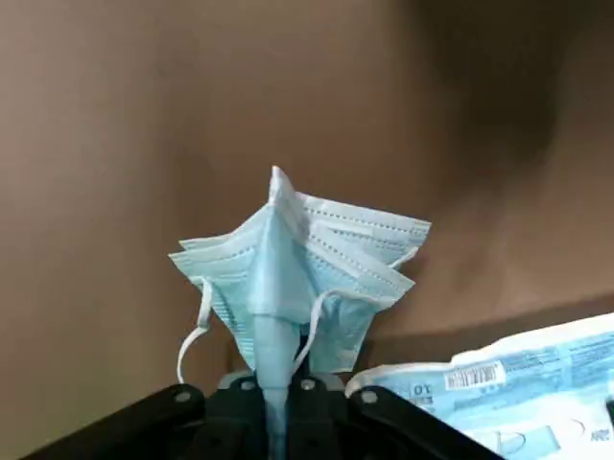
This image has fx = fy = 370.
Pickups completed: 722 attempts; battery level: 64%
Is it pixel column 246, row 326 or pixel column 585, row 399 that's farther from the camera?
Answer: Pixel column 585, row 399 sits farther back.
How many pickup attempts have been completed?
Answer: 722 attempts
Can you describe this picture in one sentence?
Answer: A robot gripper holds a crumpled face mask in front of a plain brown background, with a printed package lying to the right.
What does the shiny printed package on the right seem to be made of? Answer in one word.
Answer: Plastic
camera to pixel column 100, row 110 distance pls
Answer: I'd say 16.4 centimeters.
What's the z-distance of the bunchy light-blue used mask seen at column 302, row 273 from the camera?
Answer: The camera is 13.5 centimeters from the bunchy light-blue used mask seen at column 302, row 273.
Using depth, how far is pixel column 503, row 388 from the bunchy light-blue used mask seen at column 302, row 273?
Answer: About 15.4 centimeters apart.
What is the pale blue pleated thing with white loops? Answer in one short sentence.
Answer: It is a disposable face mask.
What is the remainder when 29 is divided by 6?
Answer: The remainder is 5
